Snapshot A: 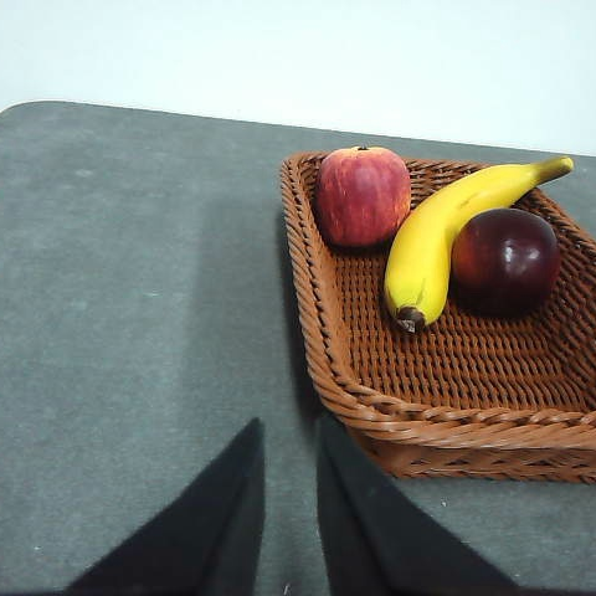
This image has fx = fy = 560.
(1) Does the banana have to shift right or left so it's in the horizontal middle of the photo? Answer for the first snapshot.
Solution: left
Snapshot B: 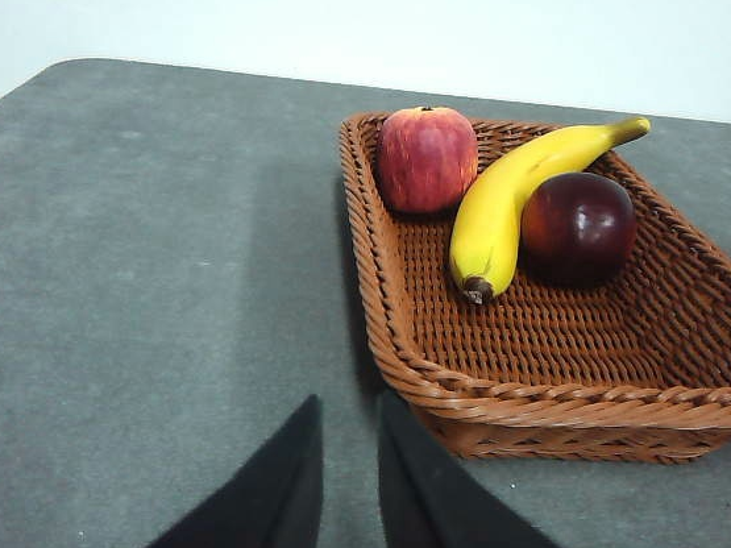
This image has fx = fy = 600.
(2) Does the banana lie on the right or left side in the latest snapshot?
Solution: right
